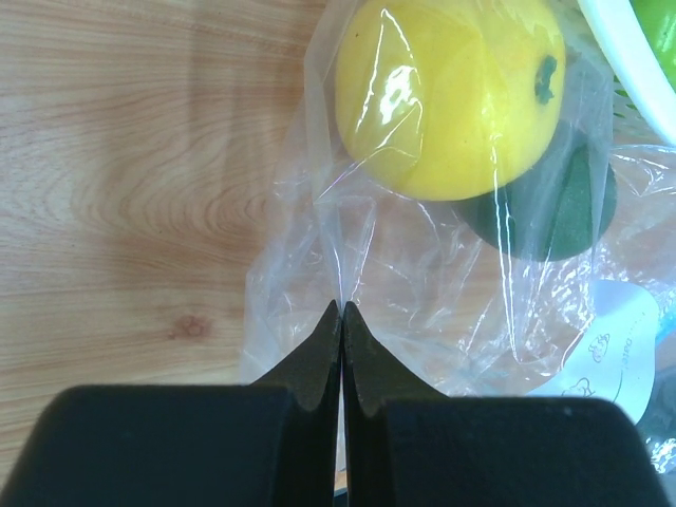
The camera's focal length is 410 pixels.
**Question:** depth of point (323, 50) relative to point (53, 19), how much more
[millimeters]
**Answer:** Something like 38 millimetres.

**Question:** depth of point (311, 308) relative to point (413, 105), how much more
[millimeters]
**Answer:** Something like 59 millimetres.

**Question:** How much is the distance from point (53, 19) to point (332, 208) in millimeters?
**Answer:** 108 millimetres or so.

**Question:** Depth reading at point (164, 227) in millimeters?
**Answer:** Around 154 millimetres.

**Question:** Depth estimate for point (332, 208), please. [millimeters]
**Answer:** That's 168 millimetres.

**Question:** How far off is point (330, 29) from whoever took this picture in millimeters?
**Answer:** Point (330, 29) sits about 161 millimetres away.

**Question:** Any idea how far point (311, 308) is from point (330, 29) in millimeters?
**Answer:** About 114 millimetres apart.

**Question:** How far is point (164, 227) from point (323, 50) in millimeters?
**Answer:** I get 92 millimetres.

